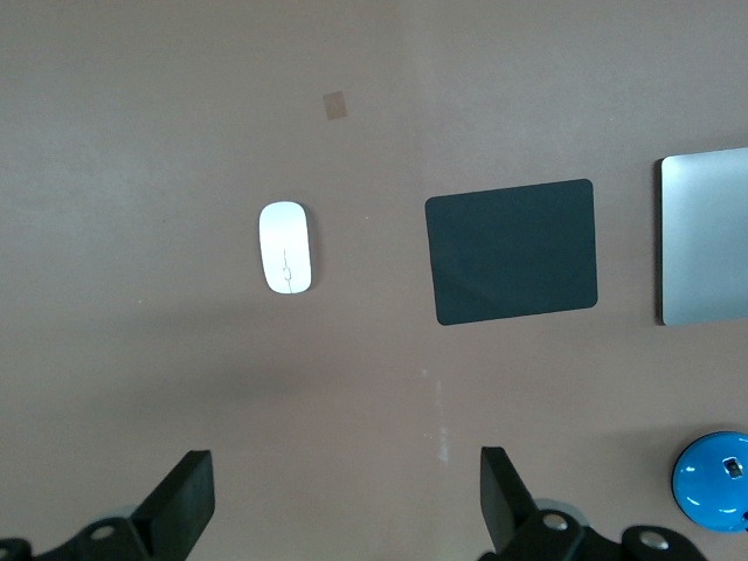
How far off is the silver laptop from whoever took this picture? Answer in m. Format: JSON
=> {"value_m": 0.553}
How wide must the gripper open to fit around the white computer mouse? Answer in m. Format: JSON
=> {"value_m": 0.057}
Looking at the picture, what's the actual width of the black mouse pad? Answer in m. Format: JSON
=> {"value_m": 0.205}
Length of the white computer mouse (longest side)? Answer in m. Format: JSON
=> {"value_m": 0.110}
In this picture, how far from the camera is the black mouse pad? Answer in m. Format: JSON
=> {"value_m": 0.566}
